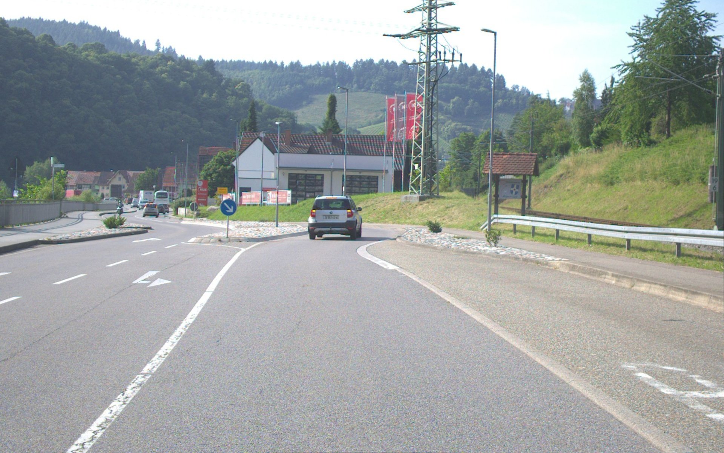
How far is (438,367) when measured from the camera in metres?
11.4

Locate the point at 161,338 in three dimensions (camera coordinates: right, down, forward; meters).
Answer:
(-2.09, 1.22, 13.61)

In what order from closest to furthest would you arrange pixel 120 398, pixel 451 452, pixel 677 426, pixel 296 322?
pixel 451 452, pixel 677 426, pixel 120 398, pixel 296 322

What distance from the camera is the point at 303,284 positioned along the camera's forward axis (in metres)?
21.3

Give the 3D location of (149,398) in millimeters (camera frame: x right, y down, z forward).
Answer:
(-1580, 1317, 9741)

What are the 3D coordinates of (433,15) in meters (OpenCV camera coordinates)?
(4.43, -12.23, 77.13)

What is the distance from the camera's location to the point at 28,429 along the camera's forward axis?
27.7 feet

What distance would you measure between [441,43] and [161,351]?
65.9 m

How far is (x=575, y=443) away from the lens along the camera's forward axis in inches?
321

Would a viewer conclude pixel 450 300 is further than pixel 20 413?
Yes

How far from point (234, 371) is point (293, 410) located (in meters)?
2.01

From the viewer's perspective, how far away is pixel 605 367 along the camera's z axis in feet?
36.9

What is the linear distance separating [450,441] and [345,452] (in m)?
0.76

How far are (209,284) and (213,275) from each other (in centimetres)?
194

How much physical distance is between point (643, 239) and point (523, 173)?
2322 cm

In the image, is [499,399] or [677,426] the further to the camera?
[499,399]

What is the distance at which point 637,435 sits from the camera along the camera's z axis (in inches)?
326

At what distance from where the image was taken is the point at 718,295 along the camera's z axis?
18.0 m

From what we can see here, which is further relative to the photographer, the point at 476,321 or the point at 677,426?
the point at 476,321

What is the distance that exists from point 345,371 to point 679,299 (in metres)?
8.78

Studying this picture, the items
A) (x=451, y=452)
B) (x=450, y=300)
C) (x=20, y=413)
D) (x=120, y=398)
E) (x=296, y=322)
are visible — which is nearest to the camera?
(x=451, y=452)

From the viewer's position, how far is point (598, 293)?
64.3 ft

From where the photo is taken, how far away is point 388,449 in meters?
7.92
